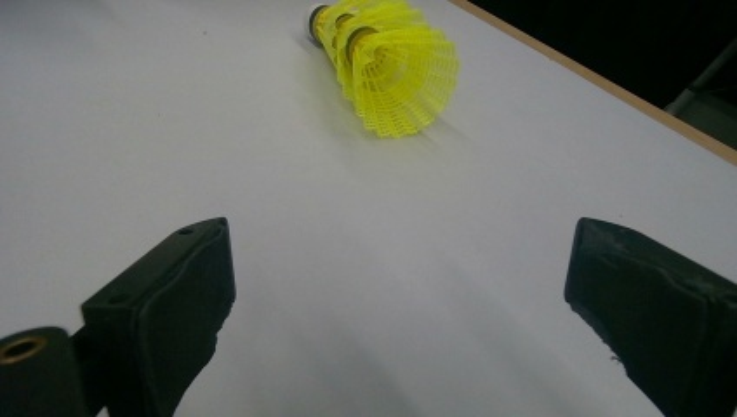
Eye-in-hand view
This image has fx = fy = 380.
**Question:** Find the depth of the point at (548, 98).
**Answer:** 31.6 centimeters

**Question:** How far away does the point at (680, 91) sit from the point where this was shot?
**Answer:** 133.0 centimeters

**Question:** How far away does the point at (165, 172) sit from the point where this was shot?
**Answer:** 17.1 centimeters

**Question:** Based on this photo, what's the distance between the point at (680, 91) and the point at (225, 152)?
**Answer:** 168.6 centimeters

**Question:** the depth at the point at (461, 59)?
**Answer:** 33.1 centimeters

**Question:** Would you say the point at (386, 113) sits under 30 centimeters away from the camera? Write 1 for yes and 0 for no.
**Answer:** 1

